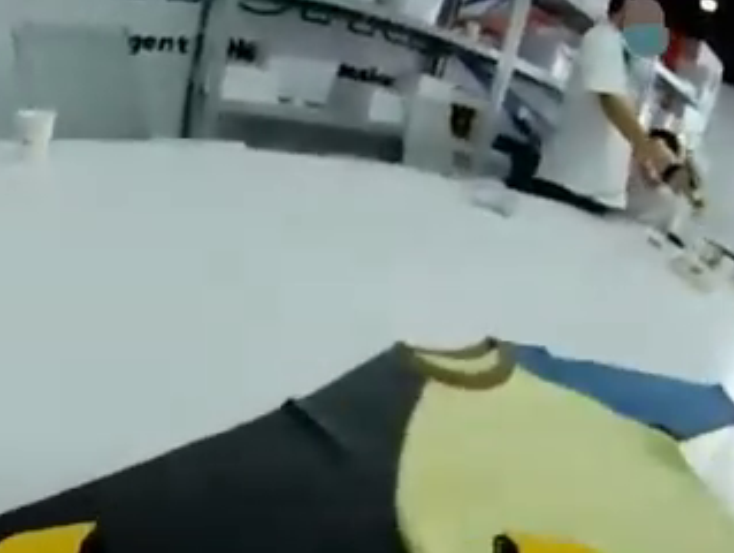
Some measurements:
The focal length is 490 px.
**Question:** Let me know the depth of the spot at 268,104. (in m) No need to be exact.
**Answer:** I'd say 2.05 metres.

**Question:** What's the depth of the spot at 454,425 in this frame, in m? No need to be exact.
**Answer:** About 0.37 metres from the camera.

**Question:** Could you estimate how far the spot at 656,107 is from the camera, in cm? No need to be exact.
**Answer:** Close to 363 centimetres.

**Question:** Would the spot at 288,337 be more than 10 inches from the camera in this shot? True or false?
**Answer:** true

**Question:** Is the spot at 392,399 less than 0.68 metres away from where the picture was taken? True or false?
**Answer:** true

